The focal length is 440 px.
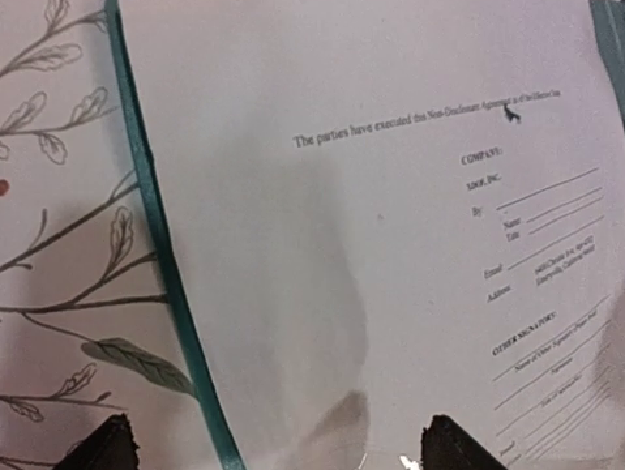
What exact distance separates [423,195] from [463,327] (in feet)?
0.158

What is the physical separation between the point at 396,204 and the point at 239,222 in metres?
0.048

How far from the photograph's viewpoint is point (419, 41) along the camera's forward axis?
13.6cm

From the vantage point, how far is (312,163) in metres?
0.121

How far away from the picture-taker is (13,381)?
0.090m

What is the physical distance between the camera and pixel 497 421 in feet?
0.513

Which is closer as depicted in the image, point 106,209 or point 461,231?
point 106,209

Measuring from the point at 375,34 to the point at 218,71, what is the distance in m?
0.052

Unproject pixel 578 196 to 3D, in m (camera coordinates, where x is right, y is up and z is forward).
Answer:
(0.118, 0.016, 0.172)

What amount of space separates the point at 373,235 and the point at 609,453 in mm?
221

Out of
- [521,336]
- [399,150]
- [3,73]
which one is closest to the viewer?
[3,73]

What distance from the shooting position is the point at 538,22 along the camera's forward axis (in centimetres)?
16.4

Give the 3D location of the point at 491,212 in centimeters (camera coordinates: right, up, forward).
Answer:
(6.3, 0.8, 14.9)

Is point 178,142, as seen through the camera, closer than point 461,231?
Yes

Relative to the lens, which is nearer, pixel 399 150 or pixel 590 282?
pixel 399 150

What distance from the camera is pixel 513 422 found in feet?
0.527

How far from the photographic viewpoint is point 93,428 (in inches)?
3.90

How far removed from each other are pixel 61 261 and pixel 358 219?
0.081 metres

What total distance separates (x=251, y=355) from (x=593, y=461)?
21.6 centimetres

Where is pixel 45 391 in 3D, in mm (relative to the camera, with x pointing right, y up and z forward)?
(-67, -41, 94)

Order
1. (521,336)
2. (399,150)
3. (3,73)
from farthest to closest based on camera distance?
(521,336)
(399,150)
(3,73)

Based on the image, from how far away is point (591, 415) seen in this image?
0.189 metres

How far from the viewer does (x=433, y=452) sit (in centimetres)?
9.2
